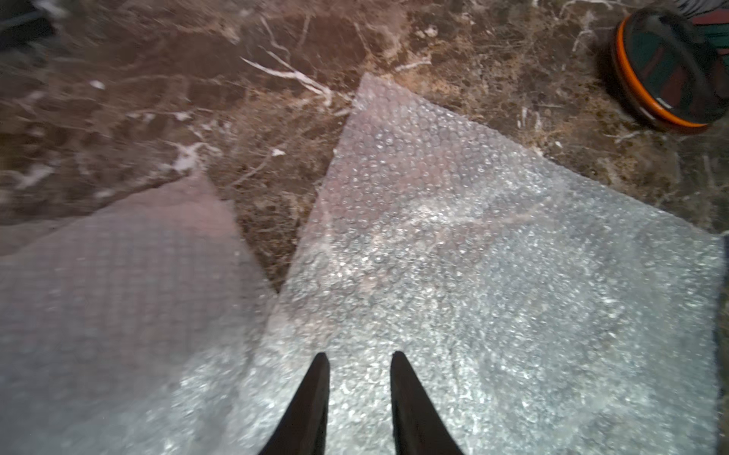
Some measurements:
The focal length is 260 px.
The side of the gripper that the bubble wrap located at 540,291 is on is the right.
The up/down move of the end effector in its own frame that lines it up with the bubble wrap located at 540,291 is 2.7in down.
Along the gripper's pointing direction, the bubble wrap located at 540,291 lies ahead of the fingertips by 4.5in.
